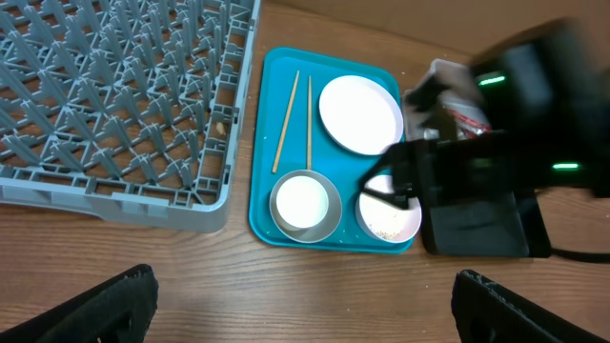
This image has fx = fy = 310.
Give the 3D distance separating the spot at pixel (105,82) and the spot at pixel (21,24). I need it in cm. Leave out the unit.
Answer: 18
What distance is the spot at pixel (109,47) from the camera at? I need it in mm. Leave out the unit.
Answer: 533
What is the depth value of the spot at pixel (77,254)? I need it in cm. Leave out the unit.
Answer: 43
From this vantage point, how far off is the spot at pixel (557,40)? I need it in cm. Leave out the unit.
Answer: 20
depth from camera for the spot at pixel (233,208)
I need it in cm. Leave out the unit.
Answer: 51
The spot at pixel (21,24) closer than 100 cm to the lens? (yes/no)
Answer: yes
